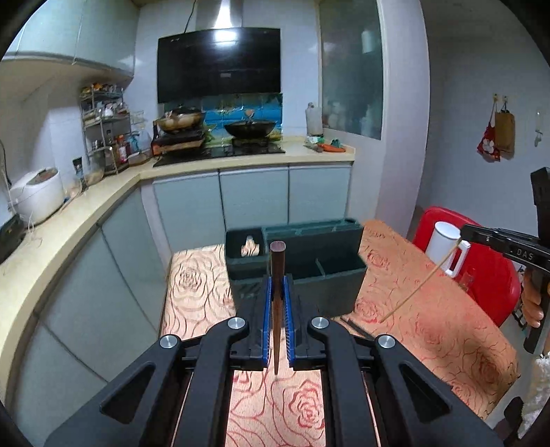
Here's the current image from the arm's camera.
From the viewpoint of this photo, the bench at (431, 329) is 11.6 in away.
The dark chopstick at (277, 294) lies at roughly 4.5 in from the camera.
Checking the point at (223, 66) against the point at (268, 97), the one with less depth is the point at (223, 66).
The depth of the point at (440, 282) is 15.7 in.
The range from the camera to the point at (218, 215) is 45.3 in.
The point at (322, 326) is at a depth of 2.9 in.
